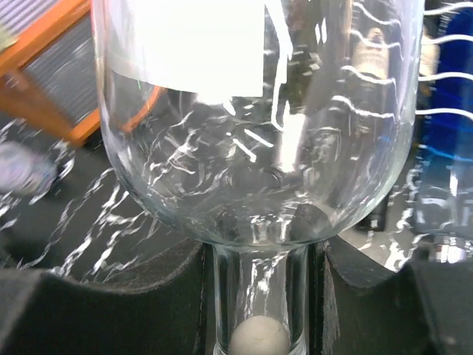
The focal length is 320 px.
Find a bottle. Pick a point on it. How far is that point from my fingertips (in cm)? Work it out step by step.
Where the fingertips would meet: pixel (266, 218), depth: about 14.9 cm
Bottle: pixel (18, 171), depth: about 40.4 cm
Ahead = object depth - fingertip depth = 40.4 - 14.9 = 25.5 cm
Right of the fingertips: about -33.0 cm
Down from the fingertips: about -2.9 cm
Total distance = sqrt(ahead^2 + right^2 + down^2) = sqrt(25.5^2 + (-33.0)^2 + (-2.9)^2) = 41.8 cm
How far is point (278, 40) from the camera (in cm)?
6.9
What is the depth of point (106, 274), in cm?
40.8
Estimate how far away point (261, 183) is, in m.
0.080
